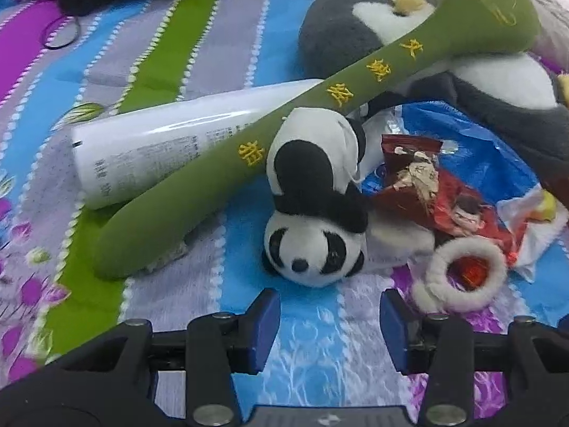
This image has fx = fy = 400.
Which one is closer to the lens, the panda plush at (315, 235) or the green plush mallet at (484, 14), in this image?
Going with the panda plush.
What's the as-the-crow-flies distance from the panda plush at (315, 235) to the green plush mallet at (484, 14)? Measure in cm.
~25.2 cm
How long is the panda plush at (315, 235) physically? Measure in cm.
I make the panda plush at (315, 235) about 10.2 cm.
